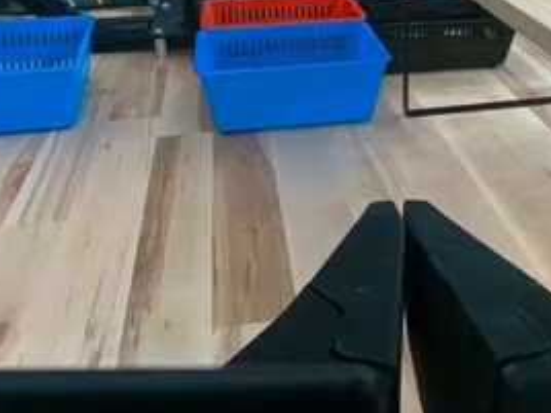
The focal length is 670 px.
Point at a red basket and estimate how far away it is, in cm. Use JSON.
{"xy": [313, 7], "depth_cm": 69.4}
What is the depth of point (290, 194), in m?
0.457
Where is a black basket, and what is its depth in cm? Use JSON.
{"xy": [463, 38], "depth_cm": 66.5}
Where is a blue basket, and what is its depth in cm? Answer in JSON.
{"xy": [290, 74], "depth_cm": 52.8}
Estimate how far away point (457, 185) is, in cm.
46.5
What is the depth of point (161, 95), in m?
0.625
